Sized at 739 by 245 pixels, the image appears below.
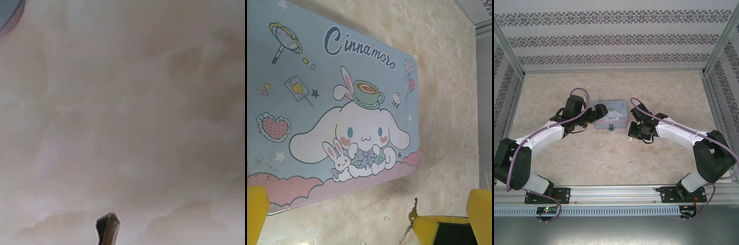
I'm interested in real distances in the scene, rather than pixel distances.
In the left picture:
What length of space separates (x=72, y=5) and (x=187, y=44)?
3.3cm

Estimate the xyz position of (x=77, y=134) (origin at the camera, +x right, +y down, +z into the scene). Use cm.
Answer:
(-1.3, 0.4, 14.1)

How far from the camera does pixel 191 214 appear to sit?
135 millimetres

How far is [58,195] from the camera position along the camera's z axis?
0.145m

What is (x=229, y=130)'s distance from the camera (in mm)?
130

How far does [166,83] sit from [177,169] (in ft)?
0.075

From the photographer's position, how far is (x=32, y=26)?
142 millimetres

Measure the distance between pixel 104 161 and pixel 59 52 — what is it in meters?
0.033

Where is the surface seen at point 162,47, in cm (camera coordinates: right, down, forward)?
(1.0, -1.9, 13.3)

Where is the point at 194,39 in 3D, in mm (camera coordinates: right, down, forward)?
(18, -21, 130)

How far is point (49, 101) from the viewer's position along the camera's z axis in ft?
0.467

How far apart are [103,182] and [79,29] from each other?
4.3 cm

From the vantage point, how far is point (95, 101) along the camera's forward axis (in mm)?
139

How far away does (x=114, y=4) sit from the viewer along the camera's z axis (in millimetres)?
135

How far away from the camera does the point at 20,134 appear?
0.146 m

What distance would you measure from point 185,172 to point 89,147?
0.028m

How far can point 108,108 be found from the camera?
138mm
